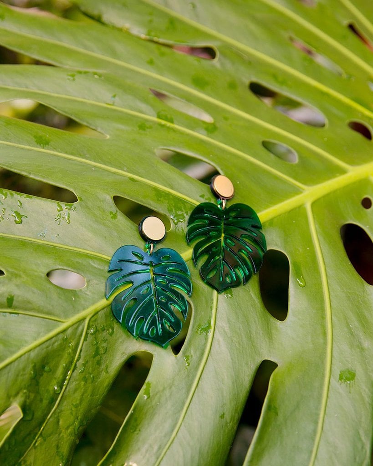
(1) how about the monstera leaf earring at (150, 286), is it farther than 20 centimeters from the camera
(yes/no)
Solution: Yes.
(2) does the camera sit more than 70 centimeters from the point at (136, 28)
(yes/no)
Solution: No.
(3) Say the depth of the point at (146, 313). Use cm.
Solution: 28.3 centimeters.
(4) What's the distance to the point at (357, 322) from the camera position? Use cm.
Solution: 31.7 centimeters.
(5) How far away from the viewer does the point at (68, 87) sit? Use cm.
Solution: 33.6 centimeters.
